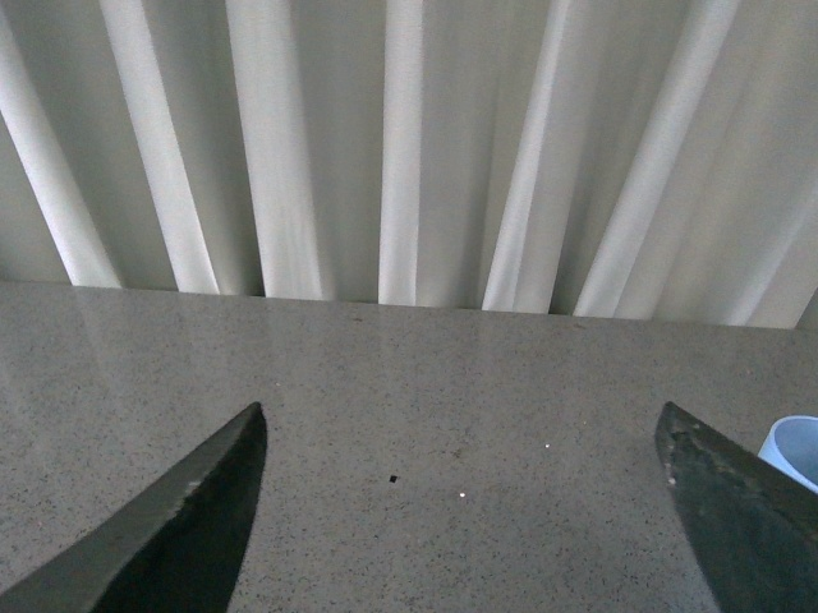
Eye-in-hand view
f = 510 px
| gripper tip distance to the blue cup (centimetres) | 39 |
